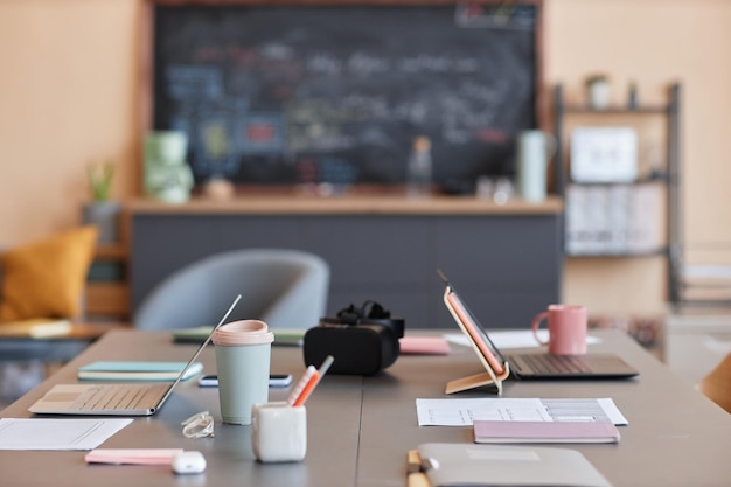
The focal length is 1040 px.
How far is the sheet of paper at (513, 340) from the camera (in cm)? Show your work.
Edge pixels: (449, 342), (599, 337)
True size ≈ 34.4 cm
Apparent size = √((599 − 449)² + (342 − 337)²) = 150 px
Depth = focal length × true size ÷ apparent size = 1040 × 34.4 ÷ 150 = 238.5 cm
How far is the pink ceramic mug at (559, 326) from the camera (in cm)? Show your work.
Edge pixels: (532, 328), (586, 328)
True size ≈ 11.2 cm
Apparent size = 586 − 532 = 54 px
Depth = focal length × true size ÷ apparent size = 1040 × 11.2 ÷ 54 = 215.7 cm
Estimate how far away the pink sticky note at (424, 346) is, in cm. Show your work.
Edge pixels: (399, 344), (449, 346)
True size ≈ 10.7 cm
Apparent size = √((449 − 399)² + (346 − 344)²) = 50 px
Depth = focal length × true size ÷ apparent size = 1040 × 10.7 ÷ 50 = 222.6 cm
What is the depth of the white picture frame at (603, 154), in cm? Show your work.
Edge pixels: (570, 154), (637, 154)
True size ≈ 32.8 cm
Apparent size = 637 − 570 = 67 px
Depth = focal length × true size ÷ apparent size = 1040 × 32.8 ÷ 67 = 509.1 cm
